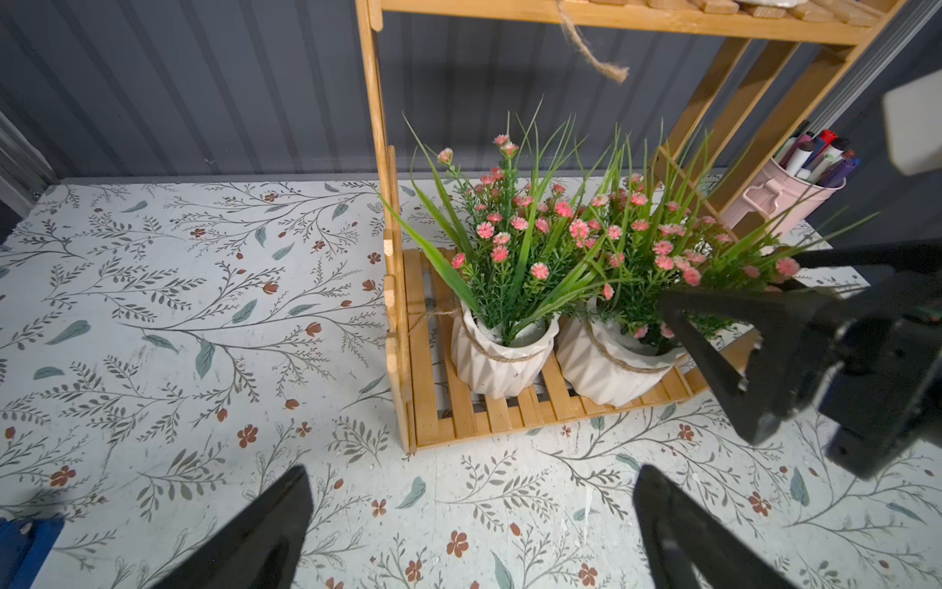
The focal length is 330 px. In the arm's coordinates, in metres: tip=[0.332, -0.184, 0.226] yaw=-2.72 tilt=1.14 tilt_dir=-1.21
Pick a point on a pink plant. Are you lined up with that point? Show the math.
Pink plant: pixel (541, 271)
Spot straight below the gripper: (436, 537)
Gap right in the picture ≈ 0.052 m
Gap up in the picture ≈ 0.123 m
Picture right, in the arm's axes = (cos(yaw), sin(yaw)) = (cos(-2.72), sin(-2.72)) = (-0.912, -0.409)
Picture up, in the arm's axes = (-sin(yaw), cos(yaw)) = (0.409, -0.912)
Move = gap right × picture right + gap up × picture up = 0.052 × (-0.912, -0.409) + 0.123 × (0.409, -0.912) = (0.003, -0.133) m
Goal = tip + move = (0.332, -0.184) + (0.003, -0.133) = (0.335, -0.317) m
Distance to move = √(0.003² + (-0.133)²) = 0.133 m
Lined up (within 0.02 m)? 0.133 ≥ 0.02, so no
